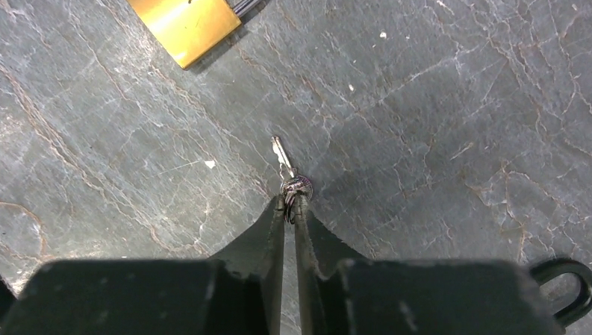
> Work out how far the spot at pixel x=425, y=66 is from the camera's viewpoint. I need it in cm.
roughly 14.3 centimetres
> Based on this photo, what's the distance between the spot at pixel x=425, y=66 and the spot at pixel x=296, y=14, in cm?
roughly 6.1 centimetres
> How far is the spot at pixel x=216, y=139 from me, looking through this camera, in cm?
roughly 14.8 centimetres
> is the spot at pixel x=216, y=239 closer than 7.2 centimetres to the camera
no
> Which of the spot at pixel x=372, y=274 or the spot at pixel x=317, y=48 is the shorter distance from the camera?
the spot at pixel x=372, y=274
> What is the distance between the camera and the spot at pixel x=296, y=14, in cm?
roughly 13.7 centimetres
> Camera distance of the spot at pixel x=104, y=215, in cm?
roughly 15.6 centimetres
